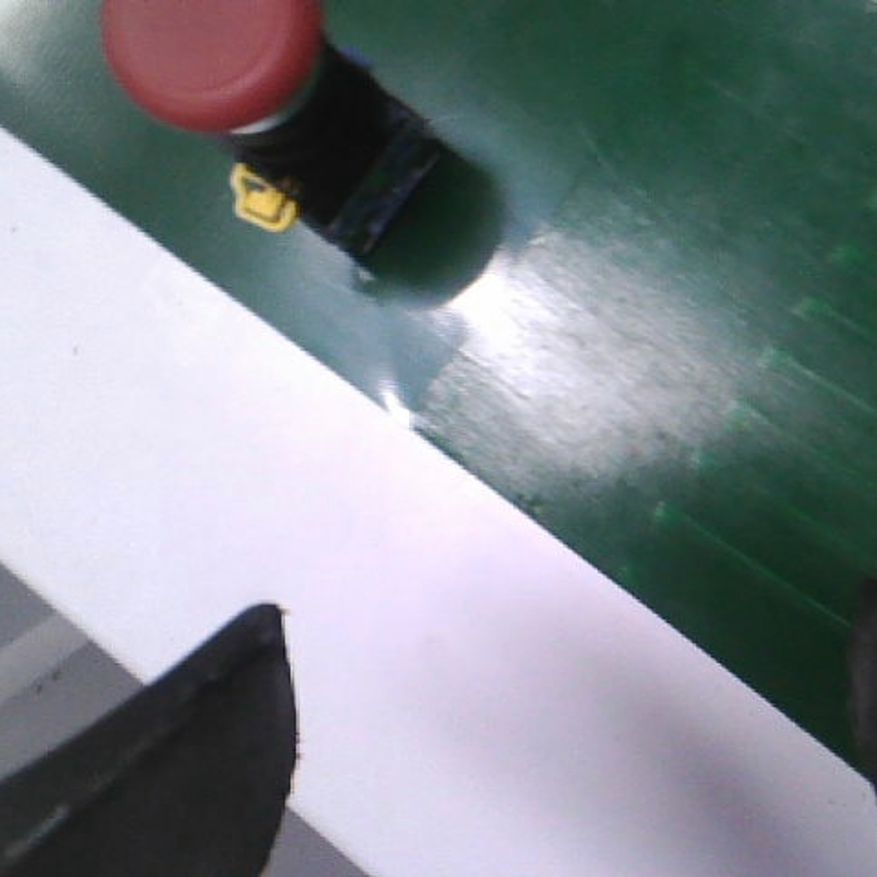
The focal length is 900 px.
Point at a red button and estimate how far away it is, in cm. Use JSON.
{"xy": [209, 64], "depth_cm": 15.4}
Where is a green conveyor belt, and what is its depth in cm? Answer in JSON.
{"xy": [801, 337], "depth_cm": 21.0}
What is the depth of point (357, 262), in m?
0.225
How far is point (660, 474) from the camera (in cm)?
21.3
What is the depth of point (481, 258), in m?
0.222
